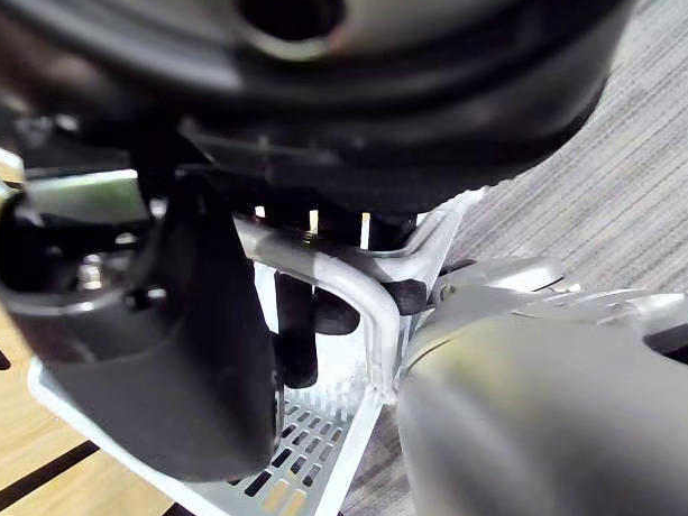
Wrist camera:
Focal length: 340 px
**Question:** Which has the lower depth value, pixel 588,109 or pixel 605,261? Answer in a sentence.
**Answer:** Looking at pixel 588,109 and pixel 605,261, what sits nearer the lens is pixel 588,109.

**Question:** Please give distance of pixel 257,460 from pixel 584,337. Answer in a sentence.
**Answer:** Pixel 257,460 and pixel 584,337 sit about 97 millimeters from each other.

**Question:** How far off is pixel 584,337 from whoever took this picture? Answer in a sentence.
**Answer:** Relative to the camera, pixel 584,337 sits at a depth of 100 millimeters.

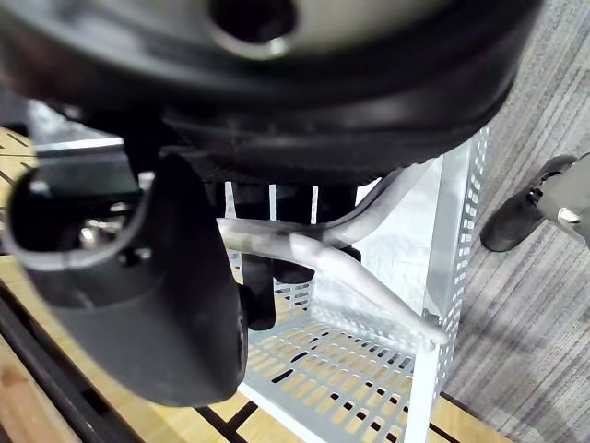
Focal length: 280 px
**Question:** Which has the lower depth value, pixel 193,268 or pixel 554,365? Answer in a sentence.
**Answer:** Looking at pixel 193,268 and pixel 554,365, what sits nearer the lens is pixel 193,268.

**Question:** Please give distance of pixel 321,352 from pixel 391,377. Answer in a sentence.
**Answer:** Pixel 321,352 and pixel 391,377 sit about 76 millimeters from each other.

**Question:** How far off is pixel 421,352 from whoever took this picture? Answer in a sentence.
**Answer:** Relative to the camera, pixel 421,352 sits at a depth of 171 millimeters.

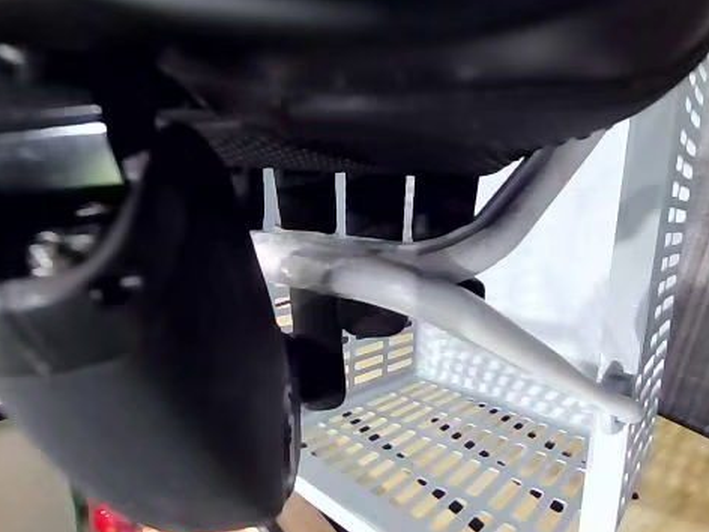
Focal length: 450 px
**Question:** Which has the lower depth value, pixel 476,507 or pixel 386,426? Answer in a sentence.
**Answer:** Looking at pixel 476,507 and pixel 386,426, what sits nearer the lens is pixel 476,507.

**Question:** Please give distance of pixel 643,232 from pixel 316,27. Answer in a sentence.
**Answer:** Pixel 643,232 and pixel 316,27 sit about 150 millimeters from each other.

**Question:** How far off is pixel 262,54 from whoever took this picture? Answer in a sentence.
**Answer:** Relative to the camera, pixel 262,54 sits at a depth of 45 millimeters.

